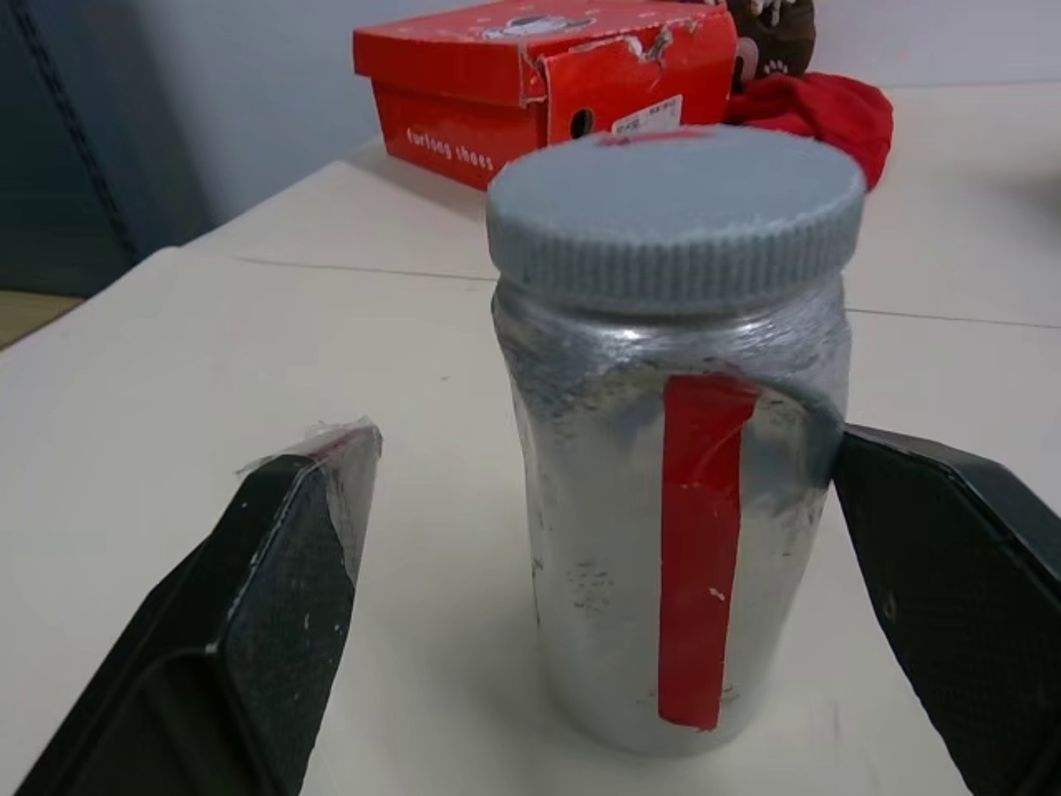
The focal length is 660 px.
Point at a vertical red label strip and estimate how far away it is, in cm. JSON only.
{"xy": [680, 499], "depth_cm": 8.8}
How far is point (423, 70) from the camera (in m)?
0.412
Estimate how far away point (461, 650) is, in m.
0.158
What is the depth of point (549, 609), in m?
0.128
